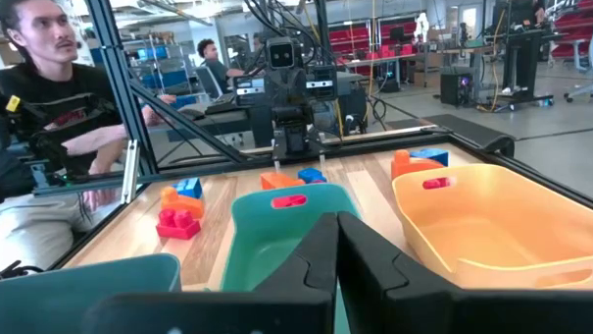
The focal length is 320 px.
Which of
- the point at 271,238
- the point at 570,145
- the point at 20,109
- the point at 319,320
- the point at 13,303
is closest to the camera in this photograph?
the point at 319,320

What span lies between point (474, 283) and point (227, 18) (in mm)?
4309

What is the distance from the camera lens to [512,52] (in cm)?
397.7

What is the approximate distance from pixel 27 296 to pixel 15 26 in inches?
29.72

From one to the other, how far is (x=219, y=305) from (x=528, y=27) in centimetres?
510.7

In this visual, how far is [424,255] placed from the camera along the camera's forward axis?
1.125ft

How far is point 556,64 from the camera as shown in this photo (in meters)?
4.277

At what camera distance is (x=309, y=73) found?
57.8 centimetres

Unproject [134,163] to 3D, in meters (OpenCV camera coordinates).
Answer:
(-0.363, -0.007, 0.717)

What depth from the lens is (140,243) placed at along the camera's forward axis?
50.4 cm

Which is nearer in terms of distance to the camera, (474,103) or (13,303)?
(13,303)

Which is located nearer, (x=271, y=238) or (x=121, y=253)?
(x=271, y=238)

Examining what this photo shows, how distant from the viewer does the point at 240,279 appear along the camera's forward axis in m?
0.349

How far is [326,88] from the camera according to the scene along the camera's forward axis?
58.6 cm

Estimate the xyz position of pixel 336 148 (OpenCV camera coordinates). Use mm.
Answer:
(100, -44, 776)

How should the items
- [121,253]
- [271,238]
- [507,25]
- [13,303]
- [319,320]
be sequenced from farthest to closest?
[507,25] > [121,253] > [271,238] > [13,303] > [319,320]

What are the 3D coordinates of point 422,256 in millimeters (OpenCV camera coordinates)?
(143, 101, 349)

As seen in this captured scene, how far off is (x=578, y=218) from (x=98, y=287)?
469 mm

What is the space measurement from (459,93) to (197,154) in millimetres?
4328

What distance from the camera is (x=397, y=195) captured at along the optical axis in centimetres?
39.5

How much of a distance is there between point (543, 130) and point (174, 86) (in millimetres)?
4289

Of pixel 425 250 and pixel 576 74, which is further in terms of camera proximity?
pixel 576 74

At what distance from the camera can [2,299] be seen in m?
0.300
